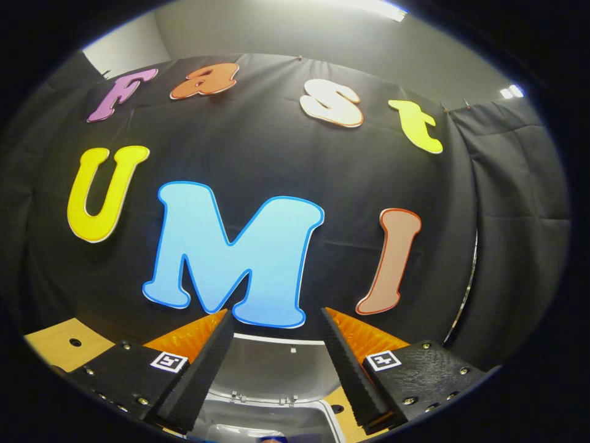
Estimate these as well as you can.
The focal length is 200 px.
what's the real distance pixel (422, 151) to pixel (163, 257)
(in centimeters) Around 73.3 cm.
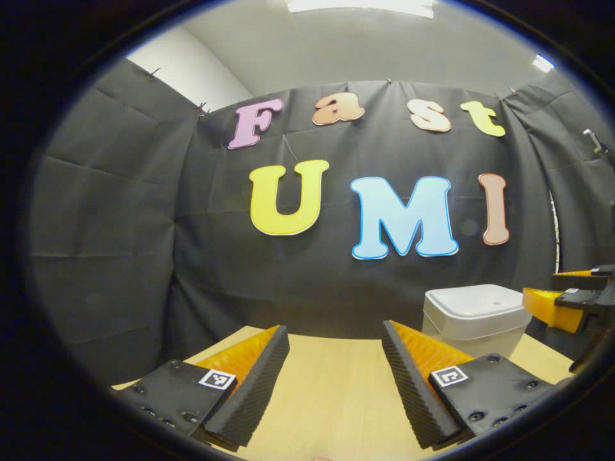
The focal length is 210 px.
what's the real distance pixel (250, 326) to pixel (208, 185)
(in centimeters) Around 80.4 cm.
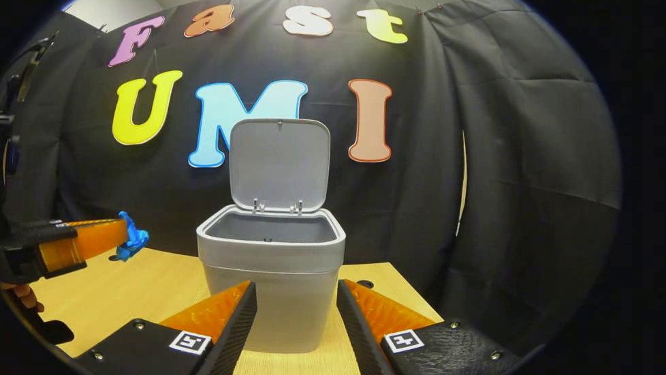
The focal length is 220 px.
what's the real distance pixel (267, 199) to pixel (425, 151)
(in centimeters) Around 56.0 cm.
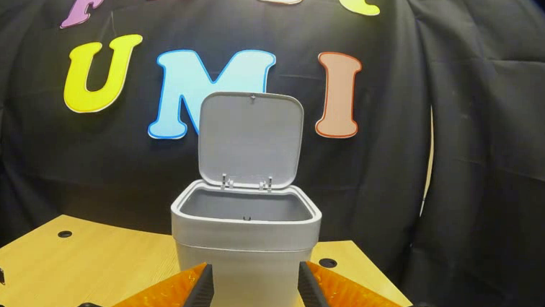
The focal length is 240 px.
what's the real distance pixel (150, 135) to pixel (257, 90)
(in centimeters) Around 32.9 cm.
